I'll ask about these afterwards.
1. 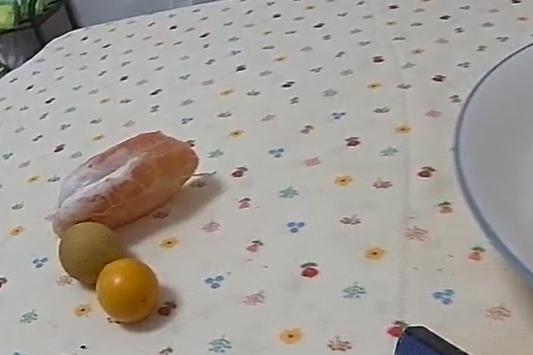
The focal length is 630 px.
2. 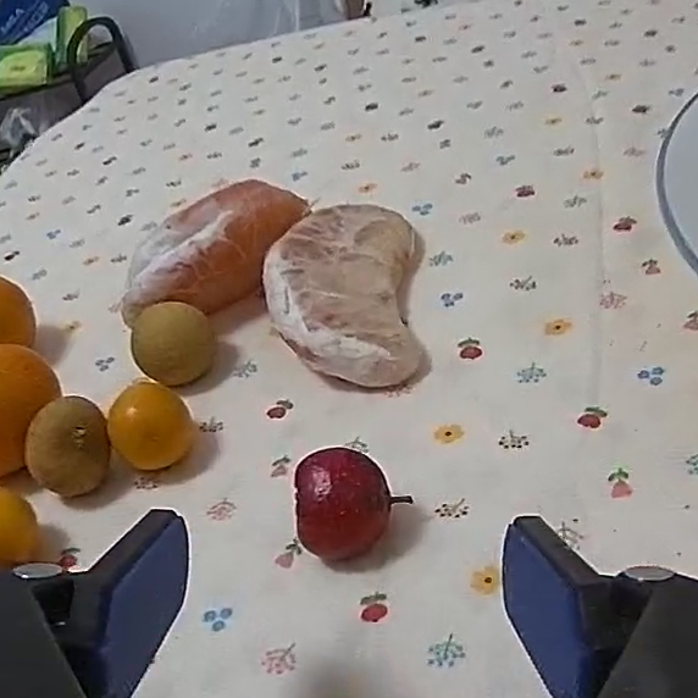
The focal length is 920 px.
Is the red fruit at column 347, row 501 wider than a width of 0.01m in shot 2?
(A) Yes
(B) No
(A)

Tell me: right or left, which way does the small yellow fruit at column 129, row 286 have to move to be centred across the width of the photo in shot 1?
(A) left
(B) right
(B)

